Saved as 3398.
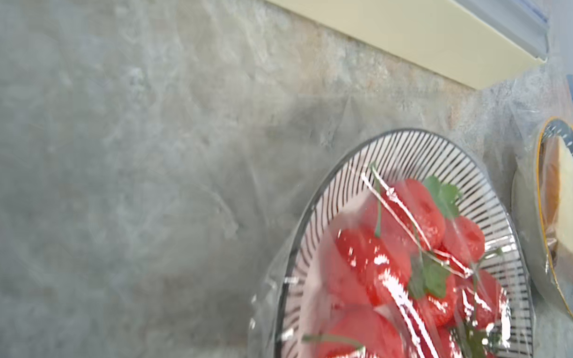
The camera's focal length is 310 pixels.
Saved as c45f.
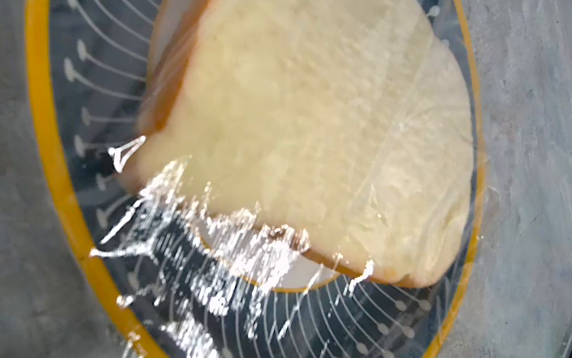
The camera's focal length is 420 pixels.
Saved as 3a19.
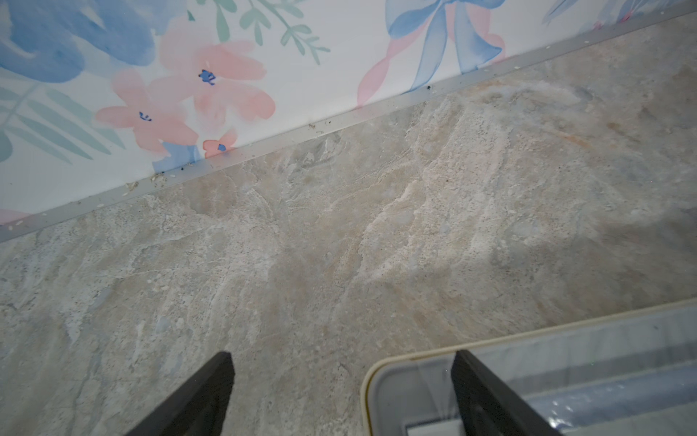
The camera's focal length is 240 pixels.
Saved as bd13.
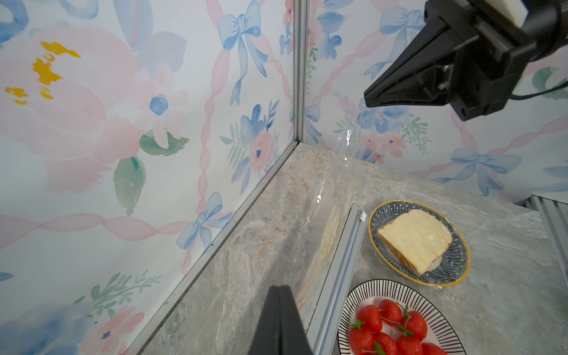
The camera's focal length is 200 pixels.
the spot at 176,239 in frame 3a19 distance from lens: 207 mm
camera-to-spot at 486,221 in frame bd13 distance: 523 mm
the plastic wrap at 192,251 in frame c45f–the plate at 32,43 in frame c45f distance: 54 mm
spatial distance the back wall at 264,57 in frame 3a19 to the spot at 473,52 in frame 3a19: 242 mm
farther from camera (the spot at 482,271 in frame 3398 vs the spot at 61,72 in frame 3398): the spot at 482,271 in frame 3398
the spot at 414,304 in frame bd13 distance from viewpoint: 380 mm
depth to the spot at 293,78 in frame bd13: 682 mm
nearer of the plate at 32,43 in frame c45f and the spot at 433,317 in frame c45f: the plate at 32,43 in frame c45f
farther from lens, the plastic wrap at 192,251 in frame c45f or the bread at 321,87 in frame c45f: the bread
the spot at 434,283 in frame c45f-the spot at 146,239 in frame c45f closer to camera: the spot at 146,239 in frame c45f
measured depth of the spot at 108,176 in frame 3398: 126 mm
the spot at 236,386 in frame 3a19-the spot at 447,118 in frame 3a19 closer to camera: the spot at 236,386 in frame 3a19
